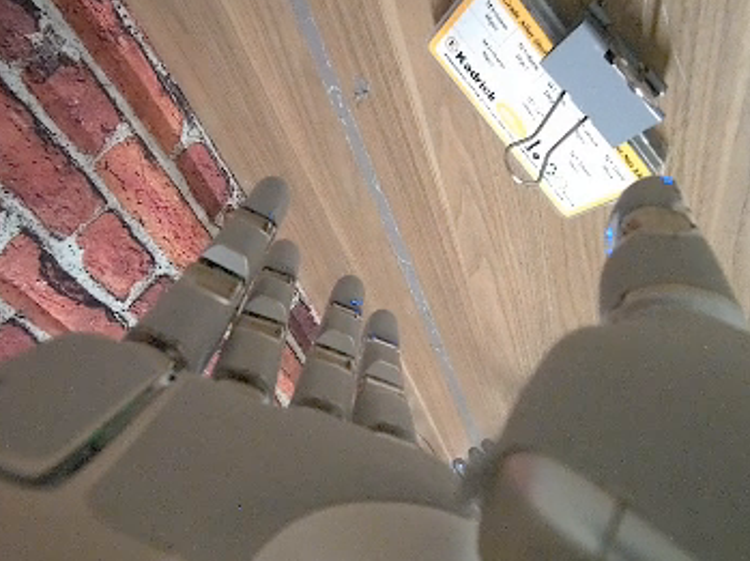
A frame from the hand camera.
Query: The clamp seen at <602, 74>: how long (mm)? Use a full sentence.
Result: The maximum extent of the clamp seen at <602, 74> is roughly 52 mm.
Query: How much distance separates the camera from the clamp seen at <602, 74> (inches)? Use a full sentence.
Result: The clamp seen at <602, 74> sits 8.0 in from the camera.
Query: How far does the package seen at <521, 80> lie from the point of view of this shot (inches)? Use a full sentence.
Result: The depth of the package seen at <521, 80> is 9.7 in.
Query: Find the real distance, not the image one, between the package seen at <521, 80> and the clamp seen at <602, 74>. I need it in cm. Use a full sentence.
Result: Measured in 3D, the distance from the package seen at <521, 80> to the clamp seen at <602, 74> is 4.8 cm.
